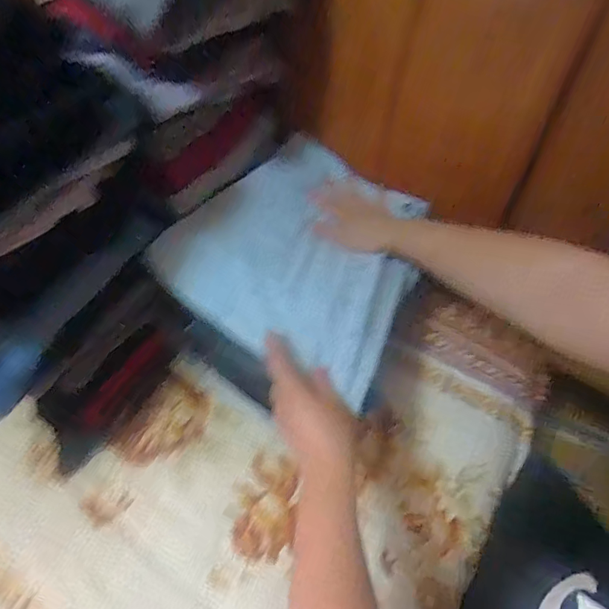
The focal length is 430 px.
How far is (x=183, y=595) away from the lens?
0.456 m

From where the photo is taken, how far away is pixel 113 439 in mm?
551

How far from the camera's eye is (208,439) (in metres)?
0.548

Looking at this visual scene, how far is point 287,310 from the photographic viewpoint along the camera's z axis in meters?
0.458

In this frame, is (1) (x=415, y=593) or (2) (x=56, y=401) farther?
(2) (x=56, y=401)

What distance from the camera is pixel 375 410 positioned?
557 mm

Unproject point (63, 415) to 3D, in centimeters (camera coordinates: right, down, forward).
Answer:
(-30.1, 13.8, 53.3)

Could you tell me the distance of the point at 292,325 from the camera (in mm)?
445

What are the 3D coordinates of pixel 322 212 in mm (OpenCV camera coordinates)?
(24, -122, 568)

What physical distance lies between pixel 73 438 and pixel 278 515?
274mm

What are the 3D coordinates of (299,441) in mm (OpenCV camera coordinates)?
(-4, 116, 362)

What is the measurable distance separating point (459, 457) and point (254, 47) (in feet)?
1.844

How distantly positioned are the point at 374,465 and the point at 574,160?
44.9 centimetres

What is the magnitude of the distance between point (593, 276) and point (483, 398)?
0.882 ft

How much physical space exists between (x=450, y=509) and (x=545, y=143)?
436 mm

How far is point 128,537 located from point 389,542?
300 mm

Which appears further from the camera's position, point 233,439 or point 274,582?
point 233,439

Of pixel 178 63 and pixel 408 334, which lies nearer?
pixel 178 63

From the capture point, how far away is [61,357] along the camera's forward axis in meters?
0.524

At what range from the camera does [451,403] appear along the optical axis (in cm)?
56.2

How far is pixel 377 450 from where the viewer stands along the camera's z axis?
0.538 metres
